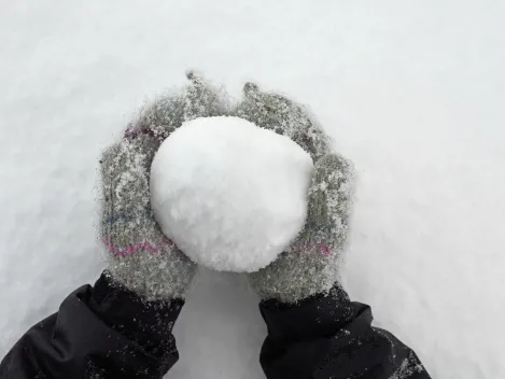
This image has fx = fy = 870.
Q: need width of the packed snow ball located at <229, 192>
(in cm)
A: 12.7 centimeters
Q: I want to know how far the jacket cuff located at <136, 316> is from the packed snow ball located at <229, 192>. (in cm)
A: 13.9 centimeters
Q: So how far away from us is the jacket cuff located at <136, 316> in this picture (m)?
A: 0.722 meters
